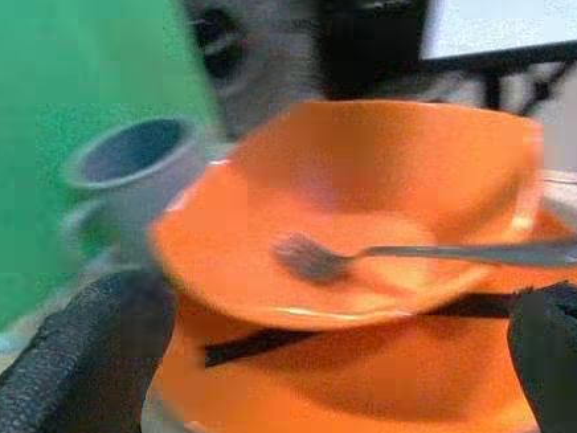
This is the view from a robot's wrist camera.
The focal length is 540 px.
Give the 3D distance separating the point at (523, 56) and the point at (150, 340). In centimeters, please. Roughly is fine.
~50 centimeters.
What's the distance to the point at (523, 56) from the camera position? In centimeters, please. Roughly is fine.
~50 centimeters.
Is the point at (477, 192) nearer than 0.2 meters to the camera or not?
Nope.
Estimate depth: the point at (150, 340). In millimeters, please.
~89 millimeters.
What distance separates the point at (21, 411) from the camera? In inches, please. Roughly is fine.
~2 inches.
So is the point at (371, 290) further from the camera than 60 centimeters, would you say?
Nope.
